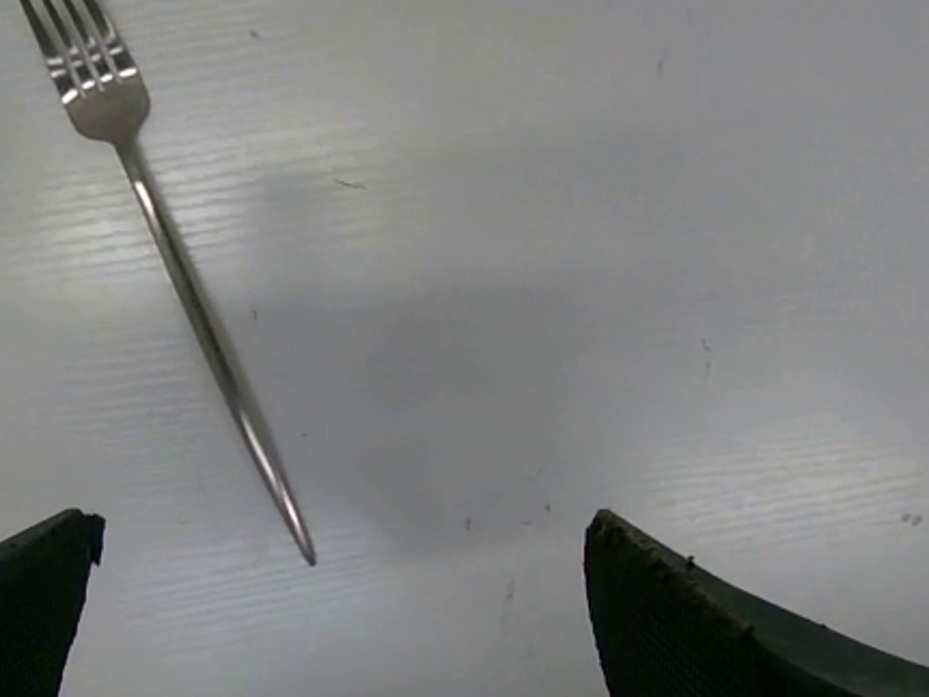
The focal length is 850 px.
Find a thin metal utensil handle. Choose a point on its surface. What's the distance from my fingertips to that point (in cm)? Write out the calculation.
Where the fingertips would meet: at (331, 525), depth: about 14.9 cm
Thin metal utensil handle: at (197, 303), depth: about 29.7 cm
Ahead = object depth - fingertip depth = 29.7 - 14.9 = 14.8 cm
Right of the fingertips: about -5.3 cm
Down from the fingertips: about -6.1 cm
Straight-line distance = sqrt(ahead^2 + right^2 + down^2) = sqrt(14.8^2 + (-5.3)^2 + (-6.1)^2) = 16.9 cm
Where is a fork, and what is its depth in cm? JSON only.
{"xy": [95, 76], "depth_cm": 27.5}
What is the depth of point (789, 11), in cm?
29.1
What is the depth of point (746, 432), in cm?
32.9
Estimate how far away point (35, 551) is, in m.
0.128
